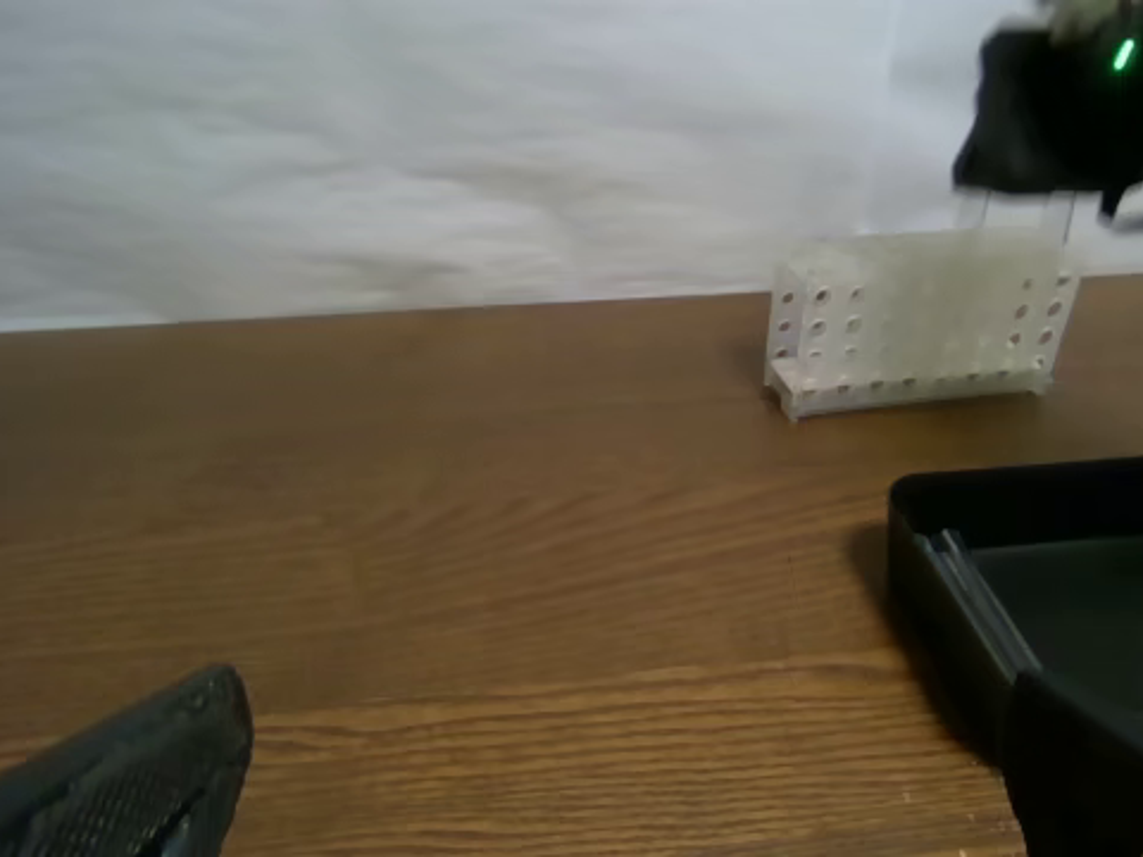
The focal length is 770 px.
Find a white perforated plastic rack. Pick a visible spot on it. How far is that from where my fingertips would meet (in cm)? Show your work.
Where the fingertips would meet: at (621, 716), depth ≈ 9.6 cm
White perforated plastic rack: at (917, 317), depth ≈ 46.3 cm
Forward = object depth − fingertip depth = 46.3 − 9.6 = 36.7 cm
Right of the fingertips ≈ 18.0 cm
Down from the fingertips ≈ -10.4 cm
Total distance = √(forward² + right² + down²) = √(36.7² + 18.0² + (-10.4)²) = 42.2 cm
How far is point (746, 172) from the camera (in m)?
0.589
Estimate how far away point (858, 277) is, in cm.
44.5
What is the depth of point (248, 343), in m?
0.574
